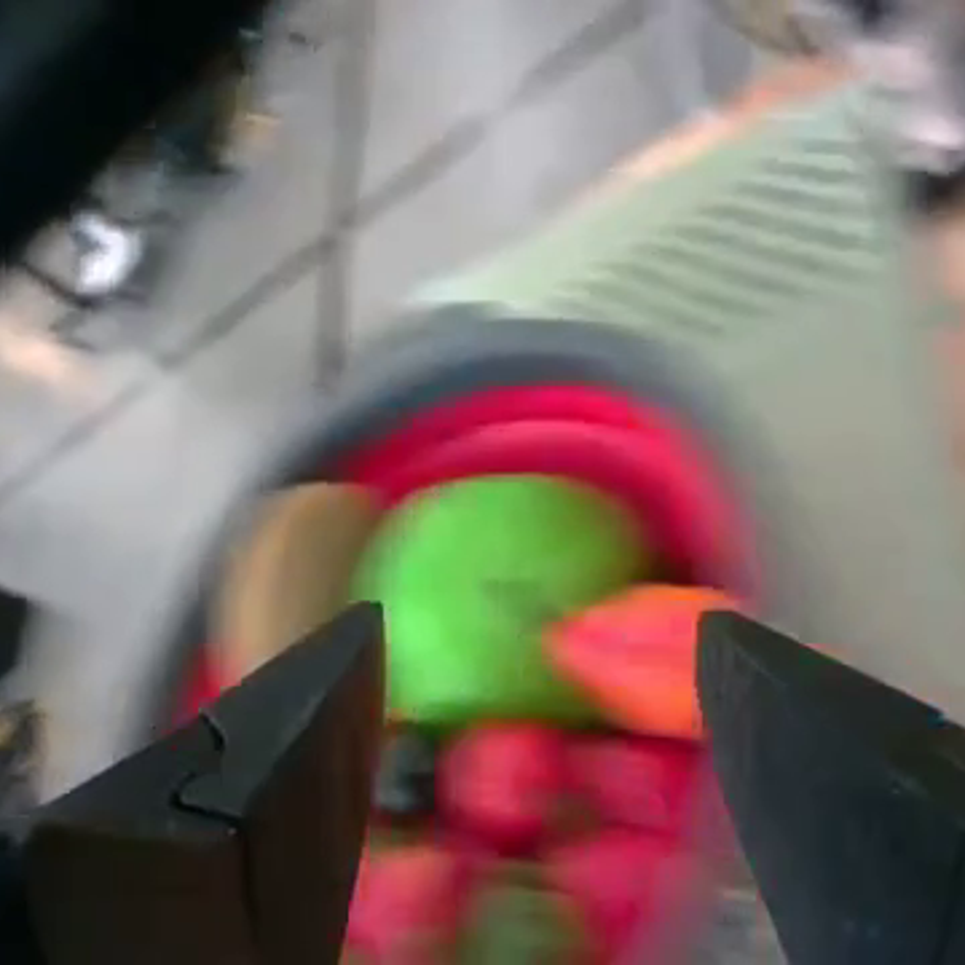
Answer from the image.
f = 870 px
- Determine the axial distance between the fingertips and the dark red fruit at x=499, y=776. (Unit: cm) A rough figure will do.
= 5
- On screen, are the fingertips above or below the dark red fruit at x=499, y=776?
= above
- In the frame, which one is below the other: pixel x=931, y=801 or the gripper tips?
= pixel x=931, y=801
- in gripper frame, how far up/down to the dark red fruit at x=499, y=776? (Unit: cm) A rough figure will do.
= 6 down
